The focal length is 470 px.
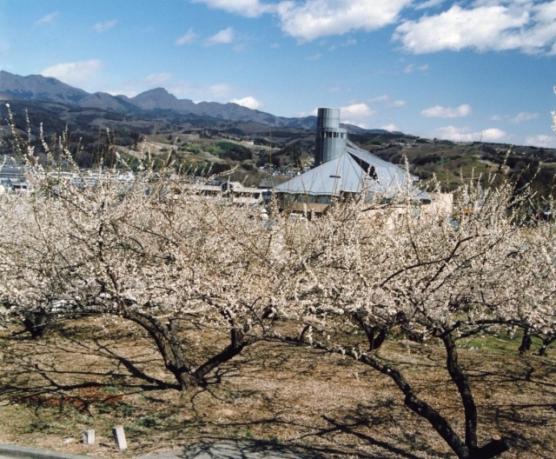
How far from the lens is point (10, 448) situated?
20.5 ft

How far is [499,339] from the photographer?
13430 millimetres

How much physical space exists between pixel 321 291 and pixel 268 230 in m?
2.45

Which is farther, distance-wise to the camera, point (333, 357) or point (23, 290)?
point (333, 357)

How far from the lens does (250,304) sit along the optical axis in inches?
257

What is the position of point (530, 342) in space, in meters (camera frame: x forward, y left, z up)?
(11.59, -6.16, -2.74)

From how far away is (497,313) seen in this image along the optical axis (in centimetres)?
757

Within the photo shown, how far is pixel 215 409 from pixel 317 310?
8.71ft

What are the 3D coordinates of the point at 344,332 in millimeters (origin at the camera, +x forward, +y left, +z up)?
(12242, -1713, -2653)

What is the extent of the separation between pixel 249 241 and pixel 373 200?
3666 millimetres

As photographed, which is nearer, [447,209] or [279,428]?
[279,428]

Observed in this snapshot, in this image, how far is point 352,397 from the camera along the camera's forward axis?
8320 millimetres

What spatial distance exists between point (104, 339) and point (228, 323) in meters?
6.26

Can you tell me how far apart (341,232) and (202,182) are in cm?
613

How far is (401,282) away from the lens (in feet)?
21.8

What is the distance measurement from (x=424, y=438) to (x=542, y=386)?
146 inches

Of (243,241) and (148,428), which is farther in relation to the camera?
(243,241)

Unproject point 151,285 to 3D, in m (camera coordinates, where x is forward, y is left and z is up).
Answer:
(7.38, 1.96, -0.87)

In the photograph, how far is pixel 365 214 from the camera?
928 cm

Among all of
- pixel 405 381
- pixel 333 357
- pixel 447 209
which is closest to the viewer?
pixel 405 381

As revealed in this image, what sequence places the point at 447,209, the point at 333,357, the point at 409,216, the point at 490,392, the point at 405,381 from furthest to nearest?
the point at 447,209 > the point at 333,357 > the point at 490,392 > the point at 409,216 > the point at 405,381

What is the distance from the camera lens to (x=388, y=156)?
72.2 m

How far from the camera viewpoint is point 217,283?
6617 mm
